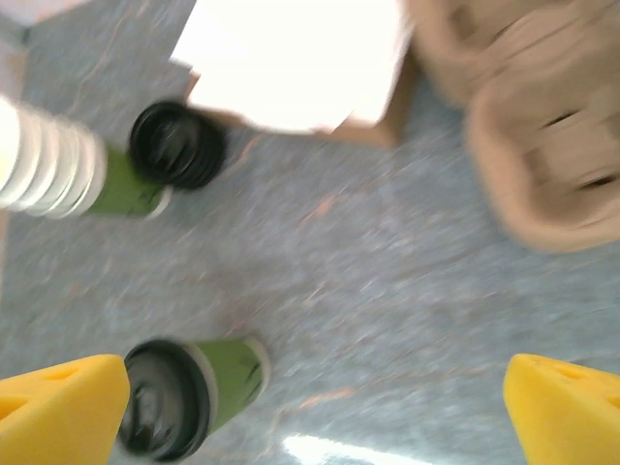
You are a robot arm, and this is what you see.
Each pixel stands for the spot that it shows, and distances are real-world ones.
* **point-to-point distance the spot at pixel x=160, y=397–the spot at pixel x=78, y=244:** 33.8 cm
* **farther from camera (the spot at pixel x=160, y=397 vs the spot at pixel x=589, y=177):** the spot at pixel x=160, y=397
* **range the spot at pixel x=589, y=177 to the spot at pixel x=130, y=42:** 55.4 cm
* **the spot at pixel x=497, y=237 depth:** 29.5 cm
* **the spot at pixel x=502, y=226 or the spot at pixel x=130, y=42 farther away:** the spot at pixel x=130, y=42
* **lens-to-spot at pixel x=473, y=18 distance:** 24.9 cm
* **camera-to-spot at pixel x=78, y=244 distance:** 50.9 cm
